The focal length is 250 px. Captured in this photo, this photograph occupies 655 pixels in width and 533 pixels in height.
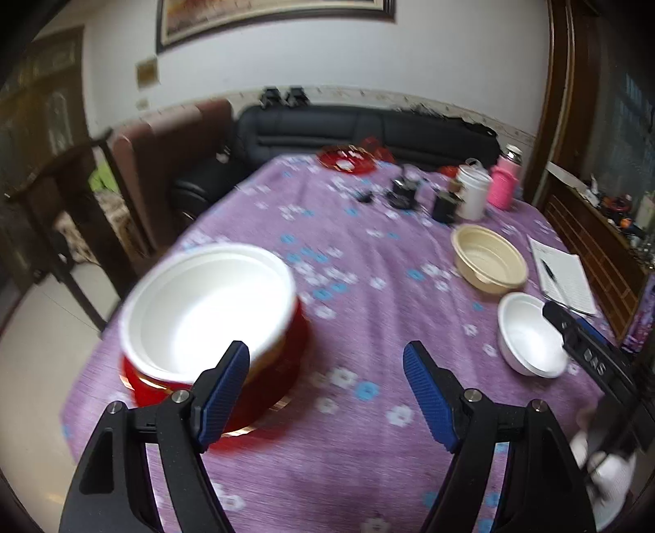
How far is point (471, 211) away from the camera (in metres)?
0.490

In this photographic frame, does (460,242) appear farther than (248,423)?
Yes

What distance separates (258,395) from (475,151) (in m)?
1.725

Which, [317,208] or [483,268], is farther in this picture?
[317,208]

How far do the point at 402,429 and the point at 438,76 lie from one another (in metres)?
1.903

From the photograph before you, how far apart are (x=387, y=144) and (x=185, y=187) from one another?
47.26 inches

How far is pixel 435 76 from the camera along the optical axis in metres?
1.171

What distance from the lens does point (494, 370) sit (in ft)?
0.807

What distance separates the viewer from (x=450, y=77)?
114.7cm

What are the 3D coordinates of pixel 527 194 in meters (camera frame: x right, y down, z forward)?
(1.407, -0.573, 1.279)

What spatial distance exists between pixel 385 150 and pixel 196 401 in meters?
1.047

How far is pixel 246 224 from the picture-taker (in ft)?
1.428

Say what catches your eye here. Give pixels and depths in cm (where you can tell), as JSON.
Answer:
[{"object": "red plate", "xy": [266, 393], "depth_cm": 17.6}, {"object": "white bowl", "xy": [208, 303], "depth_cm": 22.4}, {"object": "purple flowered cloth", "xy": [348, 451], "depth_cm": 18.8}, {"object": "red bowl", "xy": [155, 379]}]

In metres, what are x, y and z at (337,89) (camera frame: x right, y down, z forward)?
(0.072, -1.275, 1.371)

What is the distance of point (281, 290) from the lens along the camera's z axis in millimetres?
199

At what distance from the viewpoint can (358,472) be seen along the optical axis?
0.172 m

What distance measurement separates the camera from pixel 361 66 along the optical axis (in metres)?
1.232

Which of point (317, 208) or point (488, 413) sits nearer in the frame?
point (488, 413)
